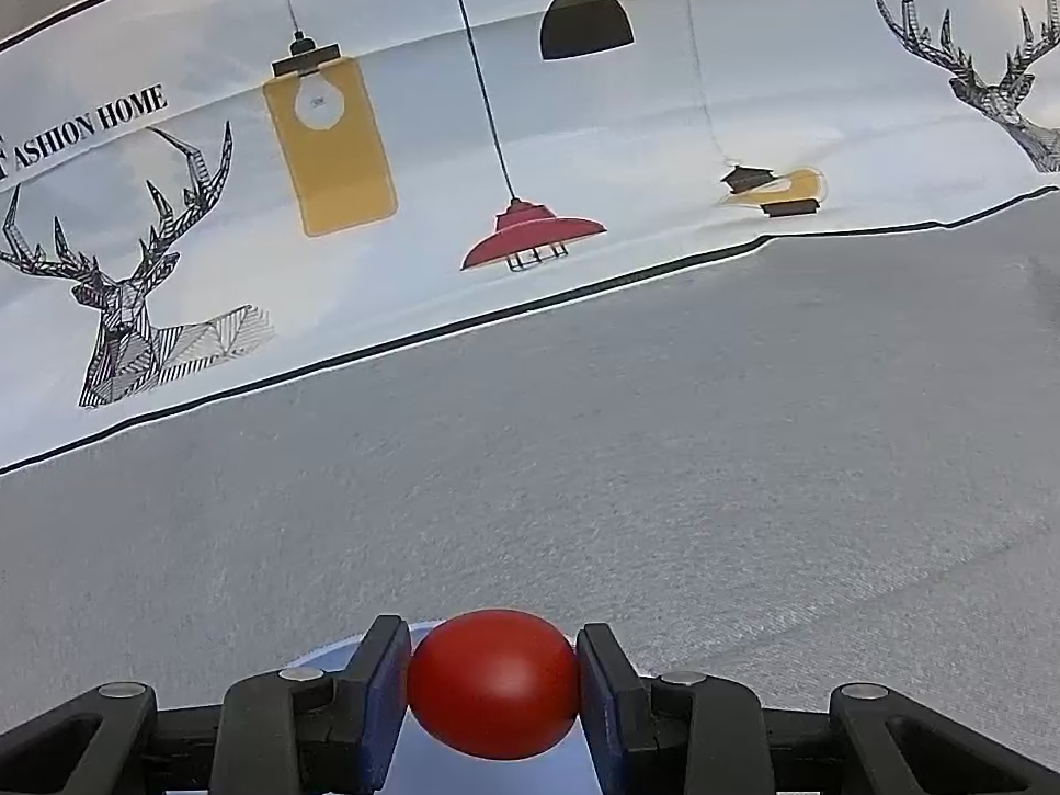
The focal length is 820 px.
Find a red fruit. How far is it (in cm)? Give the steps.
Location: (492, 680)
Opposite edges: (492, 610), (492, 759)
Span in the image = 759 - 610 = 149 px
Real span ≈ 2.5 cm
Depth = focal length * real span / span in the image = 820 * 2.5 / 149 = 13.8 cm
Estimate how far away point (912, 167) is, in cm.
43.1
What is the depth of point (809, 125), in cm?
47.1
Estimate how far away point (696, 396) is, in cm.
34.2
